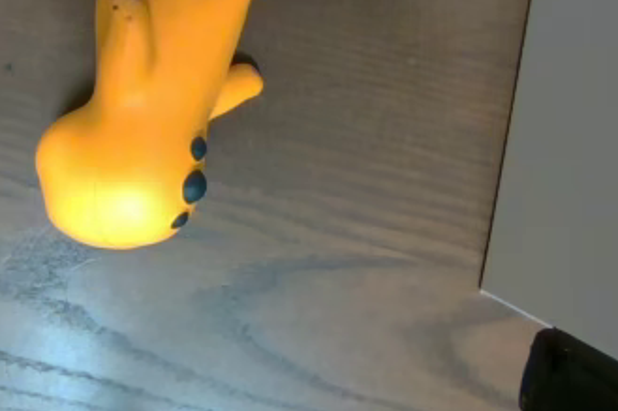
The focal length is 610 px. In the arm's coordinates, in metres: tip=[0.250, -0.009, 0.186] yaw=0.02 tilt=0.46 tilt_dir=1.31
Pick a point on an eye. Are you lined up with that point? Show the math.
Eye: at (194, 182)
Going straight down, the gripper lands at: (172, 227)
Gap right in the image ≈ 0.008 m
Gap up in the image ≈ 0.018 m
Image right, in the arm's axes = (cos(yaw), sin(yaw)) = (cos(0.02), sin(0.02)) = (1.000, 0.020)
Image up, in the arm's axes = (-sin(yaw), cos(yaw)) = (-0.020, 1.000)
Move = gap right · image right + gap up · image up = 0.008 · (1.000, 0.020) + 0.018 · (-0.020, 1.000) = (0.008, 0.018) m
Target = tip + move = (0.250, -0.009) + (0.008, 0.018) = (0.258, 0.009) m
Length of the move = √(0.008² + 0.018²) = 0.01970 m
Lined up (within 0.02 m)? 0.01970 < 0.02, so yes
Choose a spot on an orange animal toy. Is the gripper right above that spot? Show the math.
Orange animal toy: at (123, 147)
Going straight down, the gripper lands at: (172, 227)
Gap right in the image ≈ -0.018 m
Gap up in the image ≈ 0.031 m
Image right, in the arm's axes = (cos(yaw), sin(yaw)) = (cos(0.02), sin(0.02)) = (1.000, 0.020)
Image up, in the arm's axes = (-sin(yaw), cos(yaw)) = (-0.020, 1.000)
Move = gap right · image right + gap up · image up = -0.018 · (1.000, 0.020) + 0.031 · (-0.020, 1.000) = (-0.019, 0.031) m
Target = tip + move = (0.250, -0.009) + (-0.019, 0.031) = (0.231, 0.022) m
Length of the move = √((-0.019)² + 0.031²) = 0.036 m
Lined up (within 0.02 m)? 0.036 ≥ 0.02, so no
